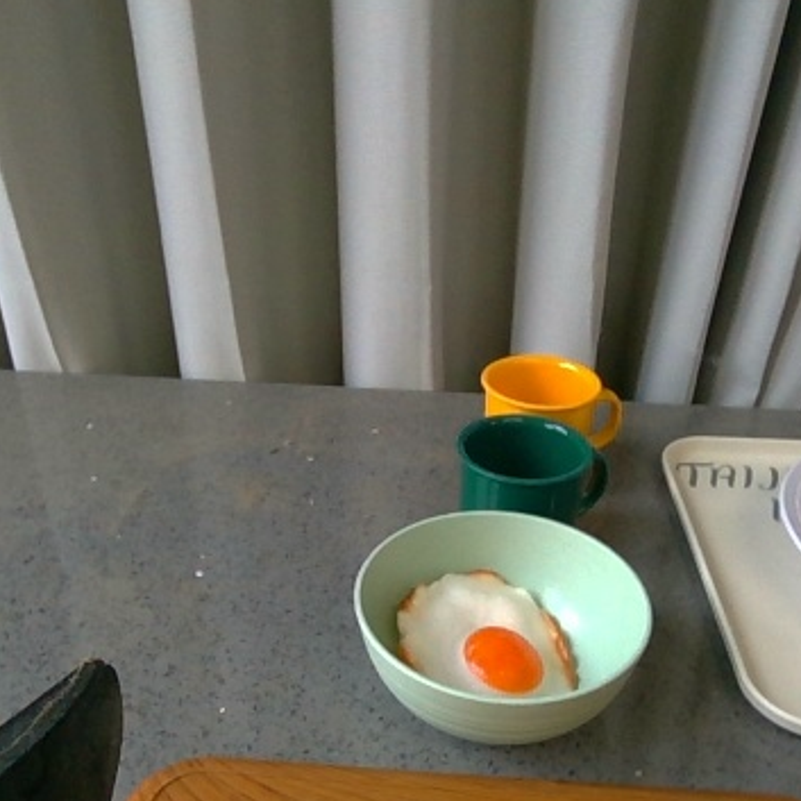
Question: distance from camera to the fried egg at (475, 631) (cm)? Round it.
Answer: 42 centimeters.

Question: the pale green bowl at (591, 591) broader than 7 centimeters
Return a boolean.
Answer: true

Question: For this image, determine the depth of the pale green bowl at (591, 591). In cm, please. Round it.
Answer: Roughly 44 centimeters.

